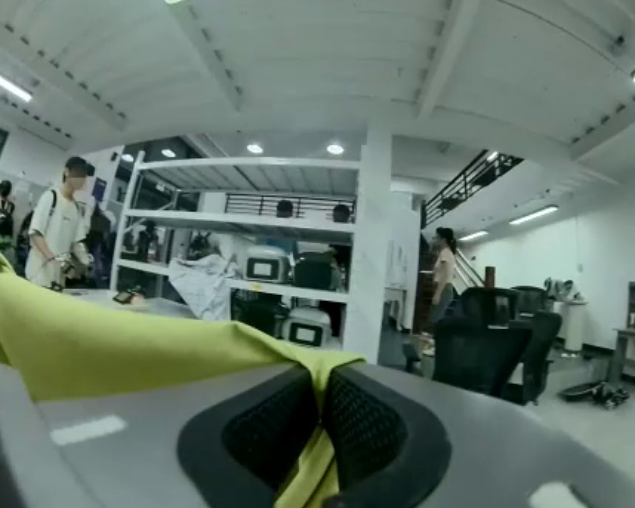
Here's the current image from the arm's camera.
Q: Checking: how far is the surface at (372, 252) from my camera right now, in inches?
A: 66.7in
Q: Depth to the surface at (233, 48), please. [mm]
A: 1392mm
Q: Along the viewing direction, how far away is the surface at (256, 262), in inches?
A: 59.5in
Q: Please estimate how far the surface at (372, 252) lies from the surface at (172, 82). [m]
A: 2.631m
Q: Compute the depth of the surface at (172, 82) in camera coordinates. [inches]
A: 68.5in
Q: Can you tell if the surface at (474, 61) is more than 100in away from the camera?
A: no
